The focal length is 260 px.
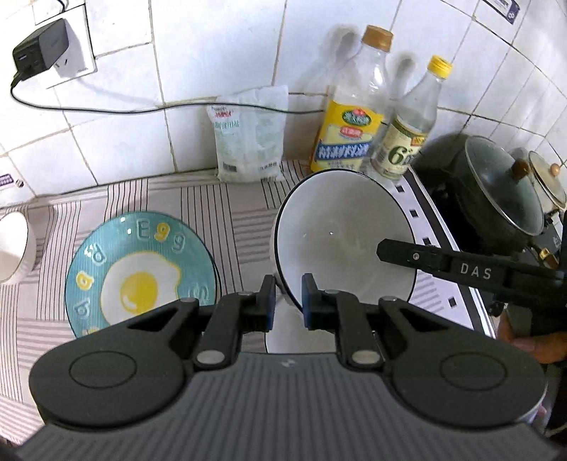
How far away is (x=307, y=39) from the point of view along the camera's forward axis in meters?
0.272

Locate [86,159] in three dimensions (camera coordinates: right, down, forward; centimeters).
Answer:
(-31.1, -9.5, 31.8)

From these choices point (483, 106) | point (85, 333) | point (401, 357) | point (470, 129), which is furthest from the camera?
point (470, 129)

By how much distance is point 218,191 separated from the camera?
392 mm

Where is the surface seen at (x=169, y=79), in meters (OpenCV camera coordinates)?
(-0.144, -0.172, 0.270)

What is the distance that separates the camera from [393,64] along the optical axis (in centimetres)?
32.3

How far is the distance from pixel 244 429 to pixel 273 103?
0.335m

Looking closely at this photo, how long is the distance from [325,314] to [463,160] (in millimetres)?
476

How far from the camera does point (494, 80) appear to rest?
14.39 inches

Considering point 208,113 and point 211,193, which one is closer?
point 208,113

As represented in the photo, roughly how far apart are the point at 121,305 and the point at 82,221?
0.566 ft

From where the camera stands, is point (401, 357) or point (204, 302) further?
point (204, 302)

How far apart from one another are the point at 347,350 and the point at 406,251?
0.436ft

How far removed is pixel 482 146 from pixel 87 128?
0.708 m

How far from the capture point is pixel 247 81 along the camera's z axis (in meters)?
0.307

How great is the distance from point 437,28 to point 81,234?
61.6cm

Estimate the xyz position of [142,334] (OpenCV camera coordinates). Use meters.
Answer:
(-0.043, 0.034, 0.065)

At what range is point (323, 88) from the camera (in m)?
0.345

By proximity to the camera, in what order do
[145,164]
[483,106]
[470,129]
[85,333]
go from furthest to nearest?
[470,129] > [483,106] > [145,164] > [85,333]

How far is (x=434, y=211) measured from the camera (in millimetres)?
443

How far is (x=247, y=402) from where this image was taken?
47 millimetres

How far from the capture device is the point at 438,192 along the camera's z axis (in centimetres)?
51.0

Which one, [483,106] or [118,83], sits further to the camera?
[483,106]
